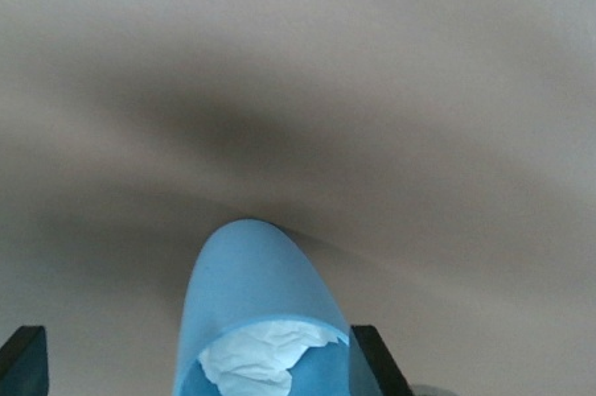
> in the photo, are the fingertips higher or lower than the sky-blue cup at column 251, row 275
The fingertips are lower in the photo.
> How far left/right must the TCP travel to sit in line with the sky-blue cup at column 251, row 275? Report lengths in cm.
It comes to 1.9 centimeters right.
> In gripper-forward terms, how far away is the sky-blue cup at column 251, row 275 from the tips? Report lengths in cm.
Around 5.5 centimeters to go.
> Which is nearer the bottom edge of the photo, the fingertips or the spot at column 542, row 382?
The spot at column 542, row 382 is closer to the bottom edge than the fingertips.
